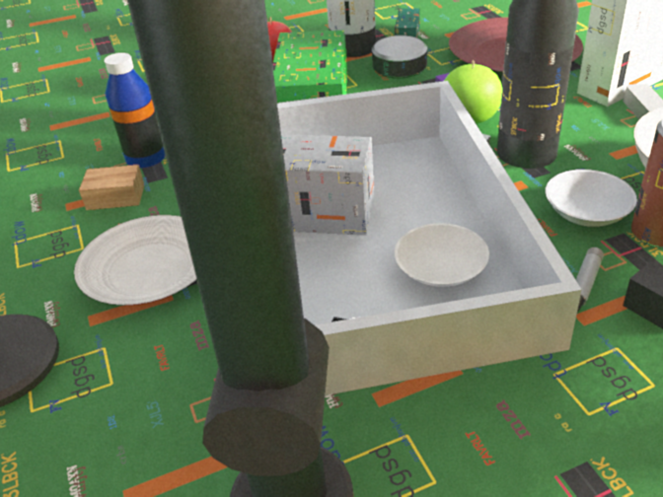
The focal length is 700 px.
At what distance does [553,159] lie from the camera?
86.2 centimetres

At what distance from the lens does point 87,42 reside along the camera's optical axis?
4.104 ft

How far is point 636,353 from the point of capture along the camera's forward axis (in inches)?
24.38

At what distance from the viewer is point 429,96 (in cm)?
88.5

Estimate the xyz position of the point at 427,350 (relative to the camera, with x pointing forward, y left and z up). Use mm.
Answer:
(598, -82, -87)

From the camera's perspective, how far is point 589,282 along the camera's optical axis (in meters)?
0.673

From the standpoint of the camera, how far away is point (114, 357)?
66.8 centimetres

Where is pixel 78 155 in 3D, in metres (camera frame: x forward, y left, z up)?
(0.957, 0.337, 0.124)

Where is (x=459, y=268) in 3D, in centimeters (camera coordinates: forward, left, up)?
(71.5, -13.1, -2.1)

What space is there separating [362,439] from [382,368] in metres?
0.063

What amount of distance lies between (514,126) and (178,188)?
60.0 centimetres

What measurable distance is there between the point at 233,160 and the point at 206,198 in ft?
0.078

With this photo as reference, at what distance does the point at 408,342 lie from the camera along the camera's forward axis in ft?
1.929

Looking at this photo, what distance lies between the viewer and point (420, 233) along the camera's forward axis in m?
0.744

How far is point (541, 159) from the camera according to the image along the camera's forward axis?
849 millimetres
